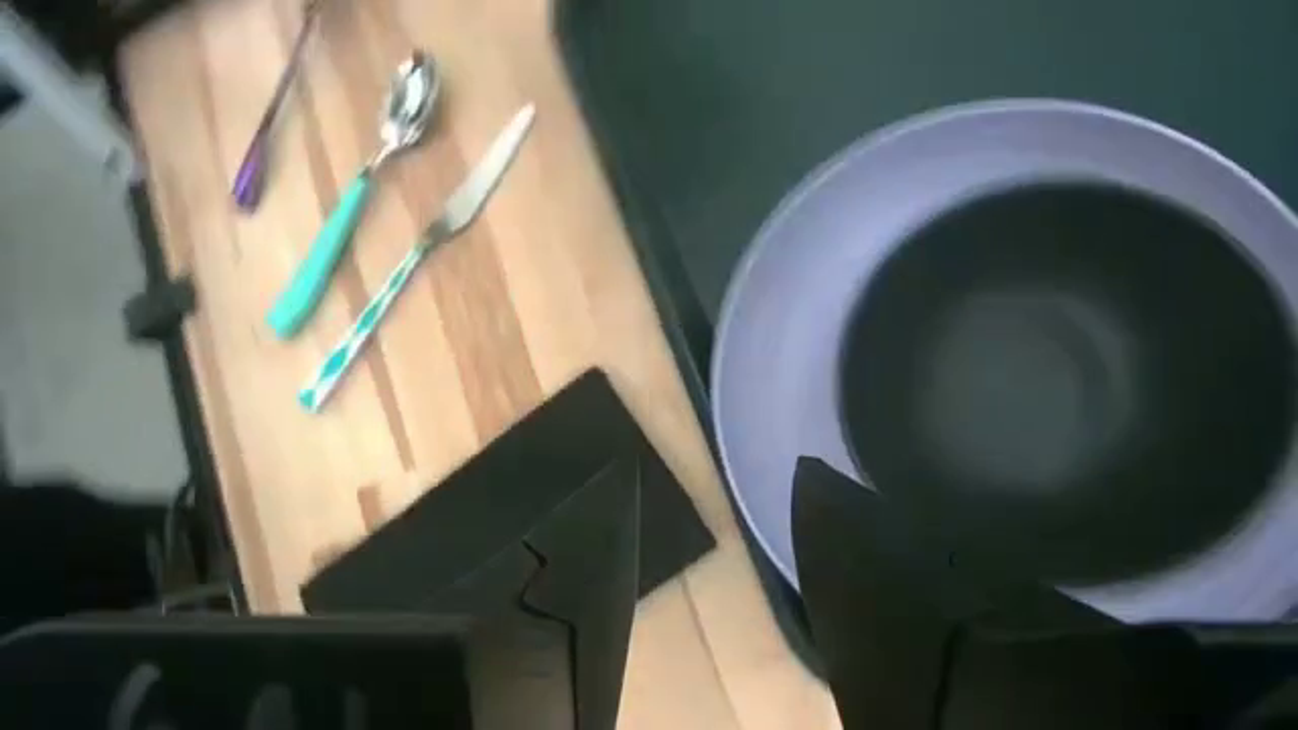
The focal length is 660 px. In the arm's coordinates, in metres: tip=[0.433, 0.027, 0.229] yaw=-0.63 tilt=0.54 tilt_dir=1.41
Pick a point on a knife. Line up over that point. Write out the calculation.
Knife: pixel (467, 201)
Going straight down, the gripper lands at: (793, 459)
Offset right in the image ≈ -0.189 m
Offset up in the image ≈ 0.153 m
Image right, in the arm's axes = (cos(yaw), sin(yaw)) = (cos(-0.63), sin(-0.63)) = (0.808, -0.589)
Image up, in the arm's axes = (-sin(yaw), cos(yaw)) = (0.589, 0.808)
Move = offset right × image right + offset up × image up = -0.189 × (0.808, -0.589) + 0.153 × (0.589, 0.808) = (-0.063, 0.235) m
Goal = tip + move = (0.433, 0.027) + (-0.063, 0.235) = (0.370, 0.262) m
Length of the move = √((-0.063)² + 0.235²) = 0.243 m
Lined up to begin with (within 0.02 m)? 0.243 ≥ 0.02, so no
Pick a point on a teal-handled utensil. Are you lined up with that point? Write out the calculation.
Teal-handled utensil: pixel (416, 82)
Going straight down, the gripper lands at: (793, 459)
Offset right in the image ≈ -0.221 m
Offset up in the image ≈ 0.229 m
Image right, in the arm's axes = (cos(yaw), sin(yaw)) = (cos(-0.63), sin(-0.63)) = (0.808, -0.589)
Image up, in the arm's axes = (-sin(yaw), cos(yaw)) = (0.589, 0.808)
Move = offset right × image right + offset up × image up = -0.221 × (0.808, -0.589) + 0.229 × (0.589, 0.808) = (-0.044, 0.315) m
Goal = tip + move = (0.433, 0.027) + (-0.044, 0.315) = (0.389, 0.342) m
Length of the move = √((-0.044)² + 0.315²) = 0.318 m
Lined up (within 0.02 m)? 0.318 ≥ 0.02, so no
